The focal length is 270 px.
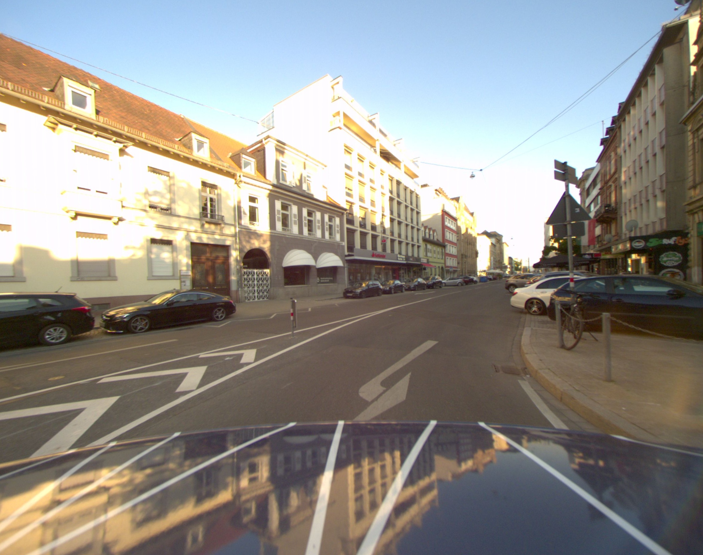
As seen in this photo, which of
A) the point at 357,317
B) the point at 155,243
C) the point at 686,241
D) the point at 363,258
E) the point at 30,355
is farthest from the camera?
the point at 363,258

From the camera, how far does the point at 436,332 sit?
26.9 feet

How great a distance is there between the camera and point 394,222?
1536 inches

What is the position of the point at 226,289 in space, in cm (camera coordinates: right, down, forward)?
(-783, 73, 1681)

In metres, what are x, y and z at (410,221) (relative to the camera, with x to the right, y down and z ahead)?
(9.11, -8.72, 43.44)

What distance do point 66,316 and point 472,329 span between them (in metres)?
12.0

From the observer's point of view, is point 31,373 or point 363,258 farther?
point 363,258

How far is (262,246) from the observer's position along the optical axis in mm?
19005

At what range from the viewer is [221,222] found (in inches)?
640

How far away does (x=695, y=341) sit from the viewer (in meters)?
6.19

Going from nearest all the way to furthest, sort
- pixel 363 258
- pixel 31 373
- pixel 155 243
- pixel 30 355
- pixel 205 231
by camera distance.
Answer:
pixel 31 373 → pixel 30 355 → pixel 155 243 → pixel 205 231 → pixel 363 258

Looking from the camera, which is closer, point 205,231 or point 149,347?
point 149,347

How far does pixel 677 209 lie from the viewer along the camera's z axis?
1766 cm

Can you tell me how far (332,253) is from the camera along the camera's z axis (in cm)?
2585

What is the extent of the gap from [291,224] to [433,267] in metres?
29.1

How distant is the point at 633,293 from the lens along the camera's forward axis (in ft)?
23.3

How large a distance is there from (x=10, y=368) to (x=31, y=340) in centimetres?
169

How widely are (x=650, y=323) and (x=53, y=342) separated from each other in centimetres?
1474

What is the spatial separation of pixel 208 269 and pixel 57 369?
1095cm

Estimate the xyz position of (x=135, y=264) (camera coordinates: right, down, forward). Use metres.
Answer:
(-10.31, -0.63, 12.64)

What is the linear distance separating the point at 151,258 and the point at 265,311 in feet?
20.3

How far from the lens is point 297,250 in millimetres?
21587

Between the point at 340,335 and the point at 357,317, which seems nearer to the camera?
the point at 340,335
